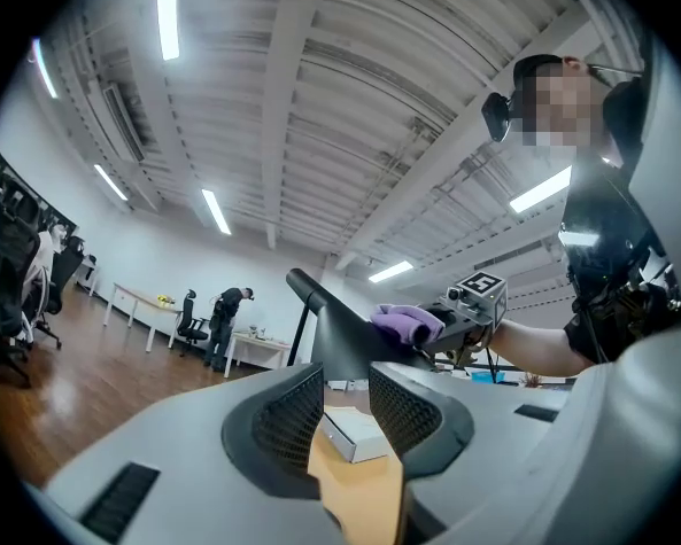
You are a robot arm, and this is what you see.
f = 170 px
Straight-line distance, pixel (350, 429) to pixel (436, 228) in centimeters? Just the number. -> 281
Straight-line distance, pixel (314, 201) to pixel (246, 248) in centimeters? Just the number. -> 199
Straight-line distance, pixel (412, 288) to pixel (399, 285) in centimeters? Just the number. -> 70
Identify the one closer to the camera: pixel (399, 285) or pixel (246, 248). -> pixel (246, 248)
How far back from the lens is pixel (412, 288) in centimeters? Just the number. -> 474
